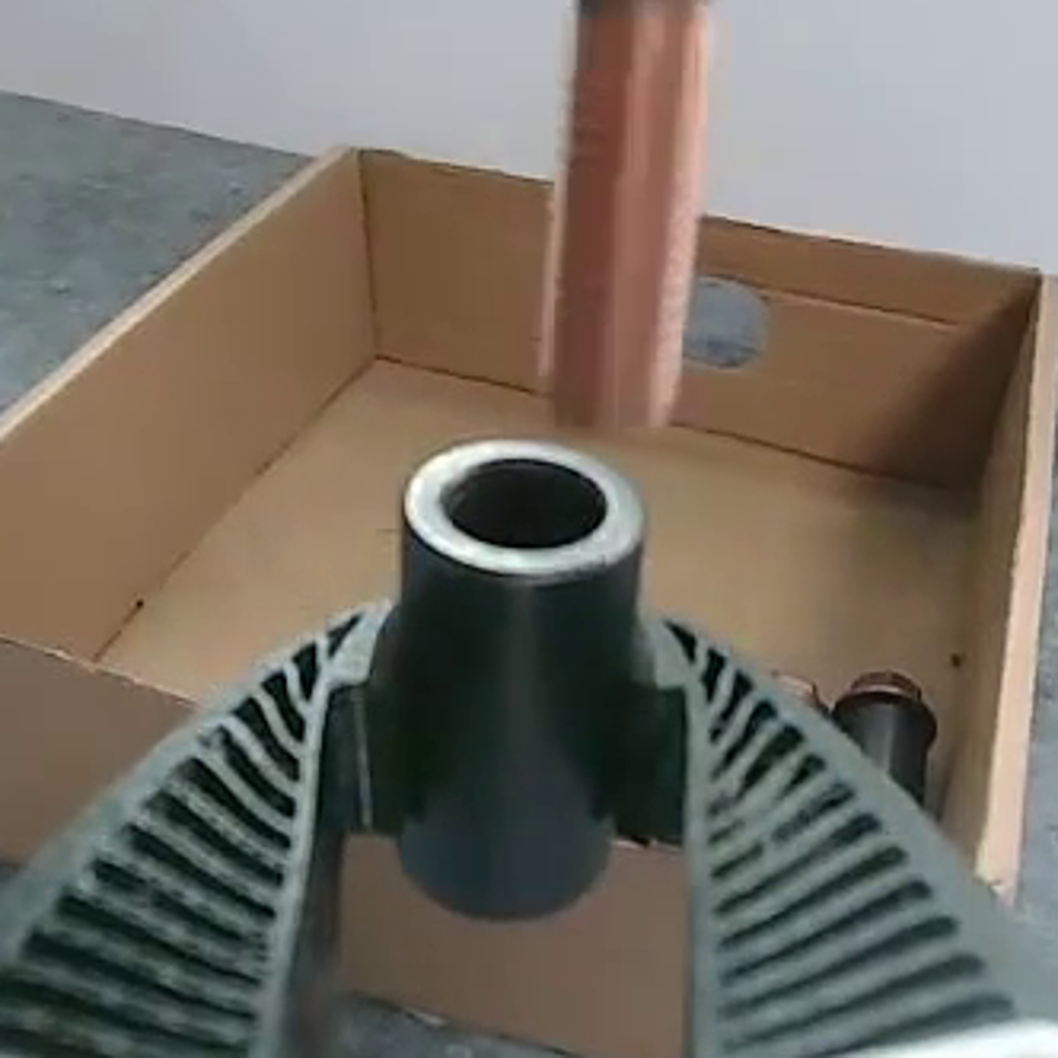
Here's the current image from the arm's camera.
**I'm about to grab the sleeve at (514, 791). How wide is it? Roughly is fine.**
Best guess: 2 cm.

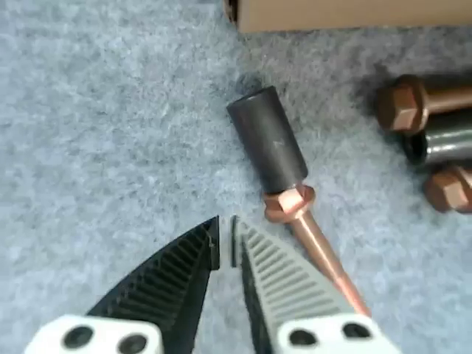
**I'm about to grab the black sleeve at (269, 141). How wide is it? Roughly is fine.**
Best guess: 2 cm.

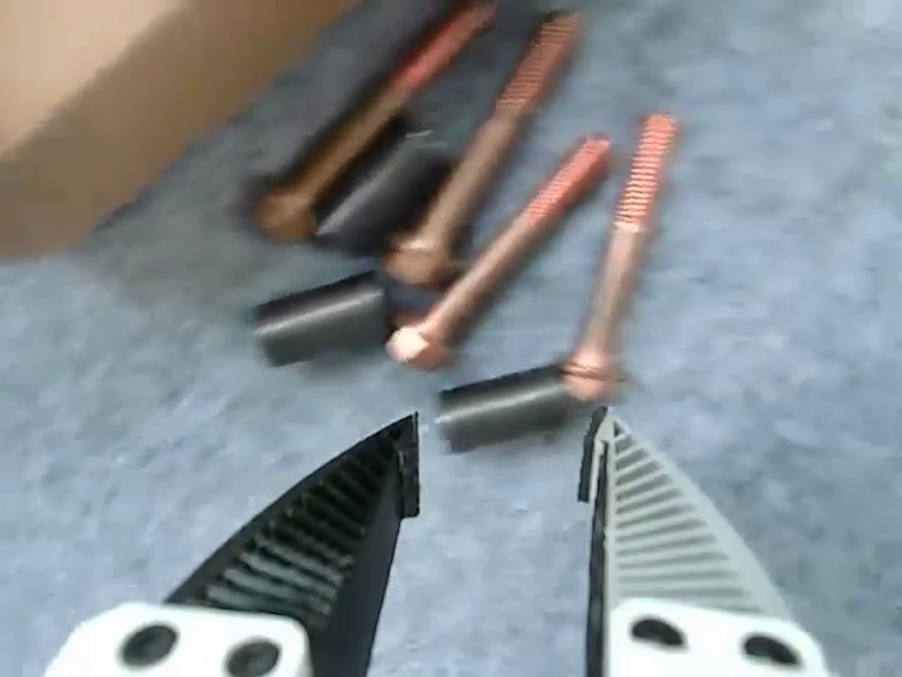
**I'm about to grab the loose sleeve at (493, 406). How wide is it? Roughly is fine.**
Best guess: 2 cm.

